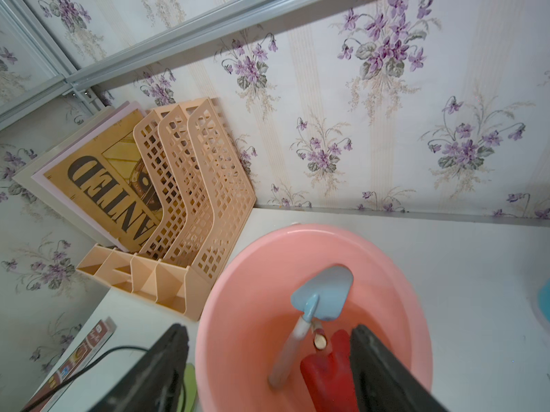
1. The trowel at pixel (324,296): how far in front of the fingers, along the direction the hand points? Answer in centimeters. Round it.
17 cm
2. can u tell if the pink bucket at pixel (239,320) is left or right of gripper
left
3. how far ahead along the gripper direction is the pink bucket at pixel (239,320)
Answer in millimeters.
132 mm
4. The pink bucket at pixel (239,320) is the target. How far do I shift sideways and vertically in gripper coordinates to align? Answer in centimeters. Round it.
left 3 cm, down 16 cm
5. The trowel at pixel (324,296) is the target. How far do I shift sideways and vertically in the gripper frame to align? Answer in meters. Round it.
right 0.08 m, down 0.15 m
